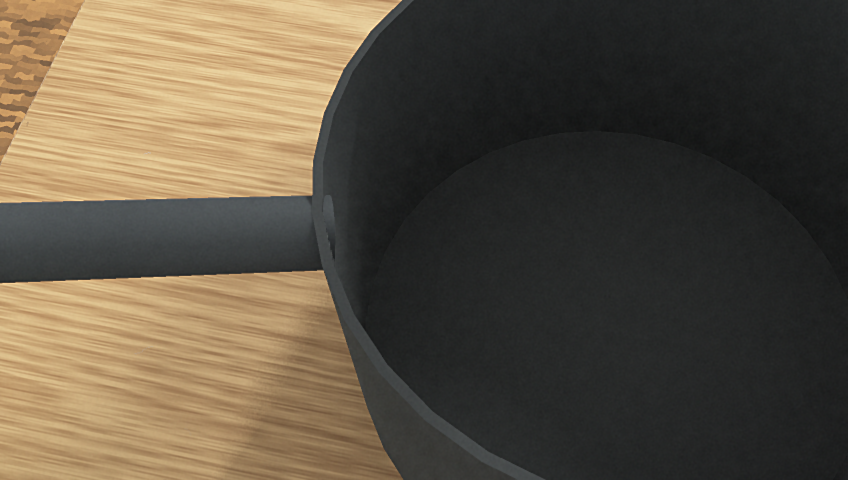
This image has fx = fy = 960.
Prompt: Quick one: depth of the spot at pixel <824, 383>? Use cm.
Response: 36

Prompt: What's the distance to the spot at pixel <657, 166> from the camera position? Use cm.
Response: 41

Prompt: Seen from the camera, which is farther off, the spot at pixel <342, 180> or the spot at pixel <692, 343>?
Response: spot at pixel <692, 343>

